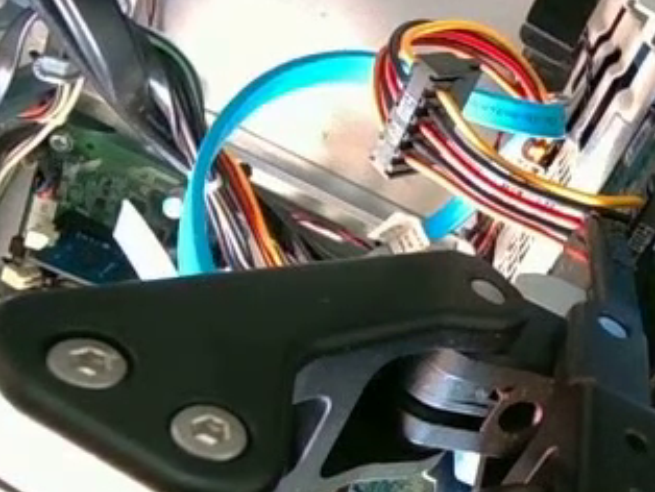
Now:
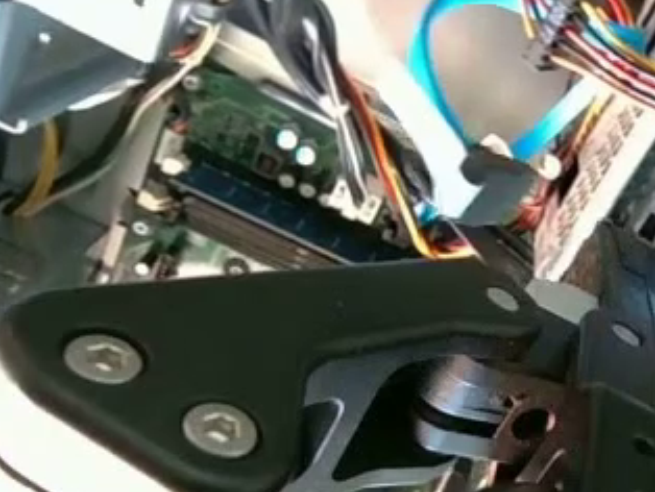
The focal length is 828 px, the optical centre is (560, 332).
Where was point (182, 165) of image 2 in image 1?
[48, 239]
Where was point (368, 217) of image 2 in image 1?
hidden
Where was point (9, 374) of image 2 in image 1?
on the gripper
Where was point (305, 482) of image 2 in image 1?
on the gripper
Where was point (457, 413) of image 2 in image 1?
moved
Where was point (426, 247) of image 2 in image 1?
hidden
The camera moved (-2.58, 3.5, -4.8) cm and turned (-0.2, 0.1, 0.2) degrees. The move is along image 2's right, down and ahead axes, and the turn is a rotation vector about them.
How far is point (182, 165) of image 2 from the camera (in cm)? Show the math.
In image 1: (48, 239)
Lens distortion: small
With the camera's turn undone = (48, 239) rotated by (0.2, -0.1, -0.2) degrees = (45, 238)
Shift in x = 45 - 182 = -137 px
Pixels from centre = 45 - 560 = -515 px
Depth = (focal length * move right - pixels from centre * move ahead) / shift = (828 * (-2.58) - (-515) * (-4.8)) / (-137) = (-2136.24 - 2472) / (-137) = -4608.24 / (-137) = 33.6 cm
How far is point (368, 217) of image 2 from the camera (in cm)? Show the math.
In image 1: hidden, so can't triangulate
Estimated depth ~ 34.4 cm
